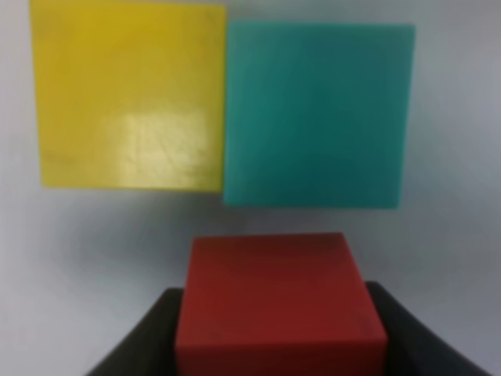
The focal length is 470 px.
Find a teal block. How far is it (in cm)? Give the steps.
Position in the image: (317, 92)
Edge pixels: (316, 206), (321, 23)
Size in pixels = √((321 - 316)² + (206 - 23)²) = 183 px
Physical size ≈ 3.6 cm
Depth = focal length · physical size / size in pixels = 470 · 3.6 / 183 = 9.2 cm
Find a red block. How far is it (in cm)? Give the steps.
Position in the image: (277, 305)
Edge pixels: (182, 305), (372, 305)
Size in pixels = 372 - 182 = 190 px
Physical size ≈ 3.9 cm
Depth = focal length · physical size / size in pixels = 470 · 3.9 / 190 = 9.6 cm
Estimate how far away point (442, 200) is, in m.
0.15
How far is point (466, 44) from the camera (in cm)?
14.4
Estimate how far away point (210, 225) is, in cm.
15.4
